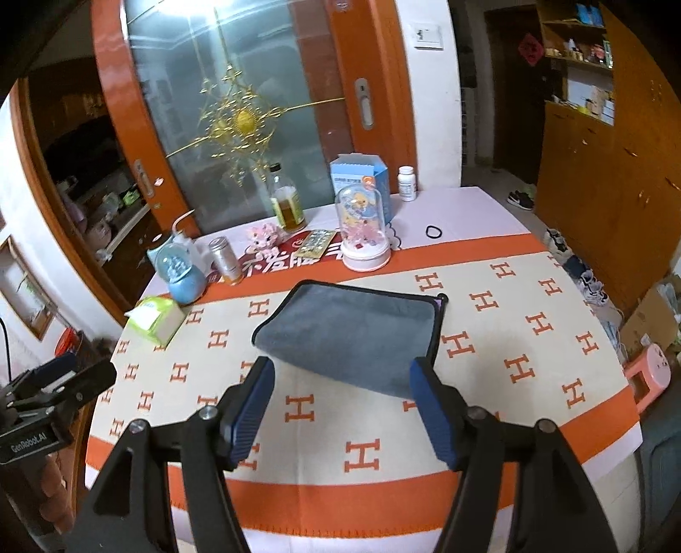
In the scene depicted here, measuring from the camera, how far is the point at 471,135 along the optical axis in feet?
8.326

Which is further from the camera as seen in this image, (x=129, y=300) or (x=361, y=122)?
(x=129, y=300)

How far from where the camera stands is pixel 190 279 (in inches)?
21.86

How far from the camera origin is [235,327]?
1.635 feet

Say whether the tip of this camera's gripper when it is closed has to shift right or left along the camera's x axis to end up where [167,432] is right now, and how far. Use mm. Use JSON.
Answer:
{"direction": "left", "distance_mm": 65}

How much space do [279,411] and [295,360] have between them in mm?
87

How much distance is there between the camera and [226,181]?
2.505ft

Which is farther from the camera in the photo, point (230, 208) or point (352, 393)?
point (230, 208)

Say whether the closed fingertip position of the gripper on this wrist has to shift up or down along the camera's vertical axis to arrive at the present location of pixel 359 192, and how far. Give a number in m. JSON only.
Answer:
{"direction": "up", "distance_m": 0.224}

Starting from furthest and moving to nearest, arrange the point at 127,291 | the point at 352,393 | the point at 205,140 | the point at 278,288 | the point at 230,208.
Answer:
the point at 127,291 > the point at 230,208 > the point at 205,140 > the point at 278,288 > the point at 352,393

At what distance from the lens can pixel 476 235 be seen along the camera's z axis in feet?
1.887

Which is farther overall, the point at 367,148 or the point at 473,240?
the point at 367,148

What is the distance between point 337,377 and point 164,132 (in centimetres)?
89.1

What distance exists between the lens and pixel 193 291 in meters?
0.566

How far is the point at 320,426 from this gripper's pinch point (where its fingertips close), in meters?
0.261

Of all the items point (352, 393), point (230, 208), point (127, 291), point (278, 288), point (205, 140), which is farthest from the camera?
point (127, 291)

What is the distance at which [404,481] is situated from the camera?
261 millimetres

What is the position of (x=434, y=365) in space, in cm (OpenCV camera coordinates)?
(14.3, 11.3, 37.3)

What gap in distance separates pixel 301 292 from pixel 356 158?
1.106 ft

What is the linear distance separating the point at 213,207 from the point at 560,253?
213.6 cm

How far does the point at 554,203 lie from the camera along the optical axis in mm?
1512

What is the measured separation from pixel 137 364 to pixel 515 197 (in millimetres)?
2928

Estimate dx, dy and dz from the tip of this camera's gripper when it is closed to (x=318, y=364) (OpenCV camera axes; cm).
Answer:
(-3.7, 7.6, 26.5)

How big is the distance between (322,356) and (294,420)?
11.1cm

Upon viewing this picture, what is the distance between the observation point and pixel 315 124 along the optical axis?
2.199 ft

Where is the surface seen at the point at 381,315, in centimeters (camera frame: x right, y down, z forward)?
(6.9, 4.0, 44.7)

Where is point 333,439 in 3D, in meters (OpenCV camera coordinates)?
(-0.011, 0.203, 0.320)
